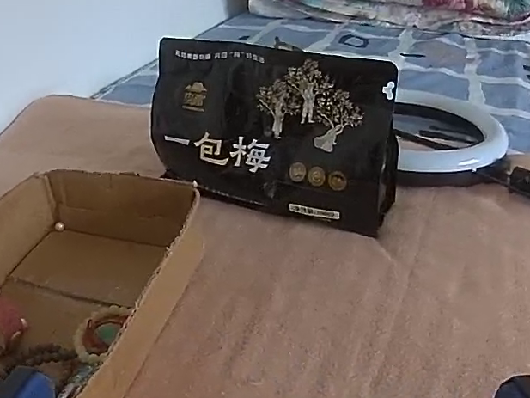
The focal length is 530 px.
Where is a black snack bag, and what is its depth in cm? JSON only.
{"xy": [276, 130], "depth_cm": 46.4}
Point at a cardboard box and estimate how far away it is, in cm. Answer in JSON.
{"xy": [128, 246], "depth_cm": 44.7}
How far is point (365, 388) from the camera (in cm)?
32.3
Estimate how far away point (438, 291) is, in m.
0.394
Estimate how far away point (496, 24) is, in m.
1.034
